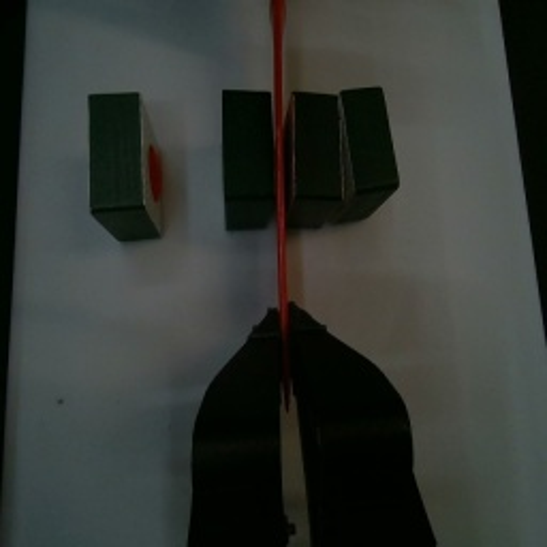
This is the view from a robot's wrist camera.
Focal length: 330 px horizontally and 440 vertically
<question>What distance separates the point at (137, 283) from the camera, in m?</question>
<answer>0.148 m</answer>
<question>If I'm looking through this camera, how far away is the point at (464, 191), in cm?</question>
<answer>17.0 cm</answer>
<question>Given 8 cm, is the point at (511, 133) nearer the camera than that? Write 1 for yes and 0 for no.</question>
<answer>0</answer>
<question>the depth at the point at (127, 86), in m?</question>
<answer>0.157 m</answer>
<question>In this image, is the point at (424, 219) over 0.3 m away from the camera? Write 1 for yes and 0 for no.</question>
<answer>0</answer>
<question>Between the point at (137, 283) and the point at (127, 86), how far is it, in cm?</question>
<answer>7.2 cm</answer>
